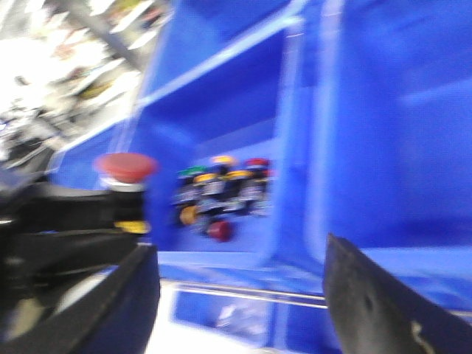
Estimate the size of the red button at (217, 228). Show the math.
Real size ≈ 3.8 cm
Endpoints: (211, 225), (230, 234)
Size in pixels = √((230 - 211)² + (234 - 225)²) = 21 px
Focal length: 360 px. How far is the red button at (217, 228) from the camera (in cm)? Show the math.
Distance from the camera = focal length · real size / size in pixels = 360 · 3.8 / 21 = 65.1 cm
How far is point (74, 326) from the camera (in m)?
0.071
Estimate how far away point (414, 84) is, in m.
0.490
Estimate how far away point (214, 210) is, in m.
0.664
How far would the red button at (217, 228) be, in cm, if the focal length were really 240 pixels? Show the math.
Distance from the camera = focal length · real size / size in pixels = 240 · 3.8 / 21 = 43.4 cm
